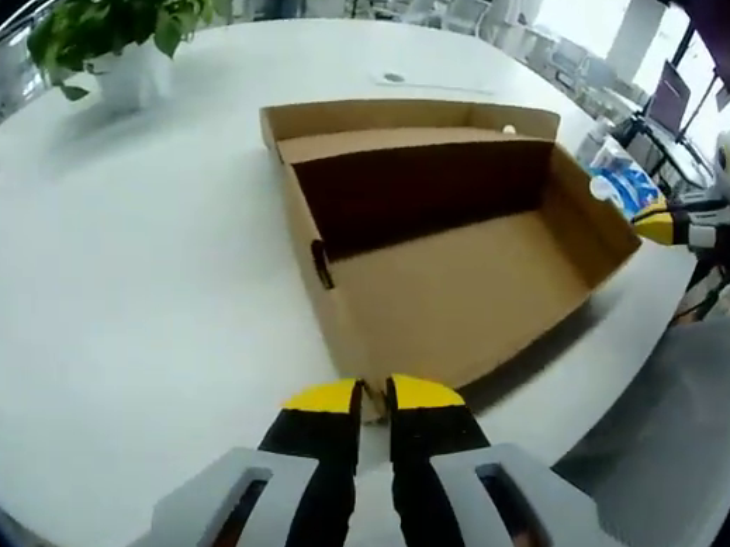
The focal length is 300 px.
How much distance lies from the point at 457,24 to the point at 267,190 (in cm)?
315.5

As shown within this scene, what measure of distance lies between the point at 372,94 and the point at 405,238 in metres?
0.296

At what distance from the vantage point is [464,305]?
0.238 meters

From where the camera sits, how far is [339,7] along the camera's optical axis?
2.034m

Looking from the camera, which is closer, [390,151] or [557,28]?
[390,151]

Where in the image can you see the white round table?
(97,277)

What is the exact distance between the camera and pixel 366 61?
1.652 ft

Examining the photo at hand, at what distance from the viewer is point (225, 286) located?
220 millimetres

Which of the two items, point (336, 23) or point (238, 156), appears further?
point (336, 23)

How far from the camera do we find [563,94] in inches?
27.30

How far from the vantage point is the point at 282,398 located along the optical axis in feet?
0.608

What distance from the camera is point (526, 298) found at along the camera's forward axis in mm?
250

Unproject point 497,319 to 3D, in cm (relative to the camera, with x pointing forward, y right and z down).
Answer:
(23.4, 11.2, 4.1)

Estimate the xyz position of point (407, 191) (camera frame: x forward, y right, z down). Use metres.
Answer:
(0.237, 0.035, -0.067)

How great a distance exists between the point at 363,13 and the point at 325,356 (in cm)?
404.8

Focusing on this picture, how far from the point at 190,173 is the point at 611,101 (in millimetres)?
2764

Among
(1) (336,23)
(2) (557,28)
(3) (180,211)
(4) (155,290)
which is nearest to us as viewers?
(4) (155,290)

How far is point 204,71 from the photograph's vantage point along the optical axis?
42.3 centimetres
